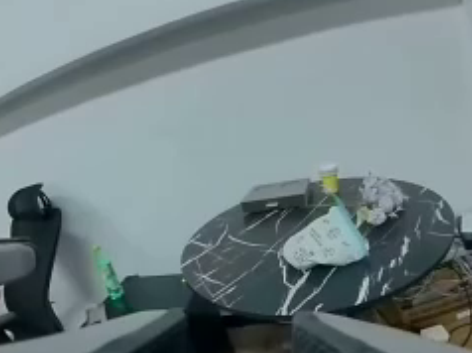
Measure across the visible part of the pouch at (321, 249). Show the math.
True span ≈ 16.1 cm
Opposite edges: (295, 267), (355, 227)
Apparent span = √((355 − 295)² + (267 − 227)²) = 72 px
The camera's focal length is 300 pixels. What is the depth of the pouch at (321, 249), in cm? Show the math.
Depth = focal length × true span ÷ apparent span = 300 × 16.1 ÷ 72 = 67.1 cm
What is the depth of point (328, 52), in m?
1.13
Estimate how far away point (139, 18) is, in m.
1.03
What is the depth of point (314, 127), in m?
1.21
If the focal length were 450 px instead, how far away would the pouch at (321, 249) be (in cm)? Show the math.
Depth = focal length × true span ÷ apparent span = 450 × 16.1 ÷ 72 = 100.6 cm
